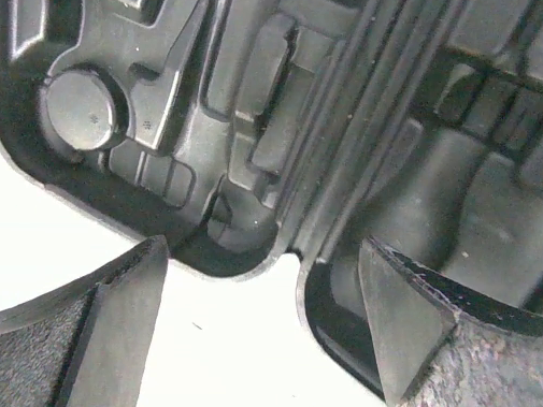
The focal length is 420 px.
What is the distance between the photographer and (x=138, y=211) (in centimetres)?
18.9

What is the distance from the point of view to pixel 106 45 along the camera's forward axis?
173 millimetres

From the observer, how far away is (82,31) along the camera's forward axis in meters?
0.173

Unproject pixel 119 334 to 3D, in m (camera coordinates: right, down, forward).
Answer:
(-0.036, 0.031, 0.100)

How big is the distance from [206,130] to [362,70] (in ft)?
0.252

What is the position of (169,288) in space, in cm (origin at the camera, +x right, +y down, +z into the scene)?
(-5.4, 4.5, 22.2)

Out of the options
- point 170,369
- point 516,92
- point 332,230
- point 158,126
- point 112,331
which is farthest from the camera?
point 170,369

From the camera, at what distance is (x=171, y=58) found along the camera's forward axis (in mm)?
164

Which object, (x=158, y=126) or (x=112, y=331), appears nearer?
(x=112, y=331)

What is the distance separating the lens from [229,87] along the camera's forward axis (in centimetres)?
17.2

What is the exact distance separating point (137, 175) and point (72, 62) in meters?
0.057

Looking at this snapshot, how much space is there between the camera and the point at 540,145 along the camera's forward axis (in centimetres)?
12.2

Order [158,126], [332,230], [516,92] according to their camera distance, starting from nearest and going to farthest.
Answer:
[516,92] → [332,230] → [158,126]

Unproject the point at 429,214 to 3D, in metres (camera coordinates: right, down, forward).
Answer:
(0.054, 0.004, 0.144)

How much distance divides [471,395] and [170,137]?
0.481ft

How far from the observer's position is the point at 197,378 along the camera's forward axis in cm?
23.8

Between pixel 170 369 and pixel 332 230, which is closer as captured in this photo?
pixel 332 230

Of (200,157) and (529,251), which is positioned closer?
(529,251)

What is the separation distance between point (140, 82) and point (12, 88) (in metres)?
0.059

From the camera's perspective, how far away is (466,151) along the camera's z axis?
0.439 ft

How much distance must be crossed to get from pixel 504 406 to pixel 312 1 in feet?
0.405

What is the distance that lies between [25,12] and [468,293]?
0.183 metres

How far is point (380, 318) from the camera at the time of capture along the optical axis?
0.122m
